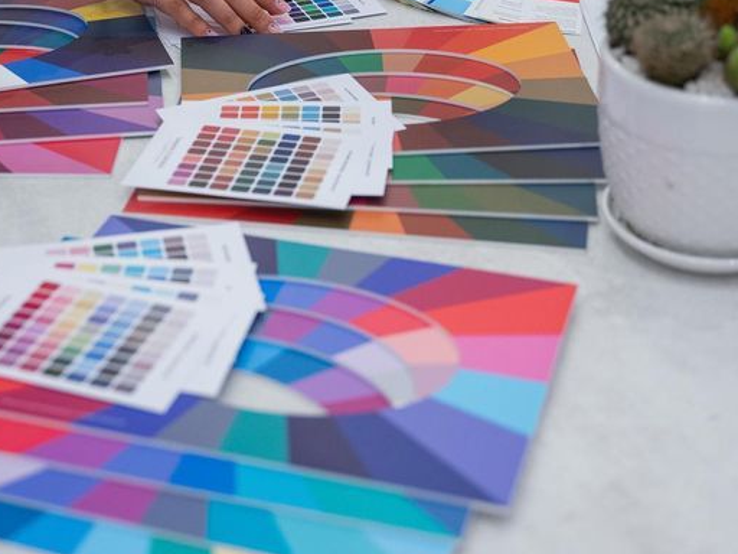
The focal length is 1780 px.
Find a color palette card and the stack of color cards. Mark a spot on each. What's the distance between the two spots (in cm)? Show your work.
Color palette card: pixel (91, 336), depth ≈ 115.1 cm
Stack of color cards: pixel (447, 144), depth ≈ 134.4 cm
Gap in the image plane ≈ 27.7 cm
Depth gap = 134.4 - 115.1 = 19.3 cm
Straight-line distance = sqrt(gap in the image plane^2 + depth gap^2) = sqrt(27.7^2 + 19.3^2) = 33.8 cm
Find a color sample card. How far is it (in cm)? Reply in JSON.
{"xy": [369, 374], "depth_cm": 113.6}
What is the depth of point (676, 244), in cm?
121.4
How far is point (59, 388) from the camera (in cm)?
111.9
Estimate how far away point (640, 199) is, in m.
1.215
